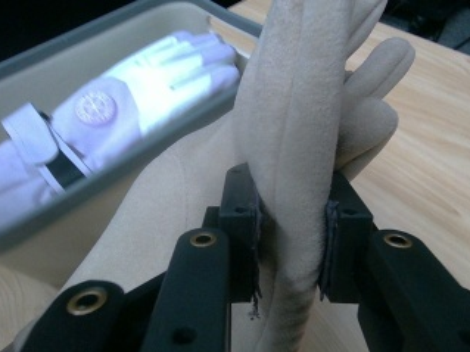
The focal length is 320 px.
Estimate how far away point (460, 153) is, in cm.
27.4
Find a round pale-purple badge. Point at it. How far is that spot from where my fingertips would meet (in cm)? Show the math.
Where the fingertips would meet: pixel (275, 195), depth ≈ 11.2 cm
Round pale-purple badge: pixel (95, 106), depth ≈ 25.1 cm
Forward = object depth - fingertip depth = 25.1 - 11.2 = 13.9 cm
Right of the fingertips ≈ -13.1 cm
Down from the fingertips ≈ -6.1 cm
Total distance = √(forward² + right² + down²) = √(13.9² + (-13.1)² + (-6.1)²) = 20.1 cm
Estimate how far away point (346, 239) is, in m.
0.077
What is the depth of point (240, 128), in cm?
10.9
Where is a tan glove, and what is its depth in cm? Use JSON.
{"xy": [311, 108], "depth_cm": 8.1}
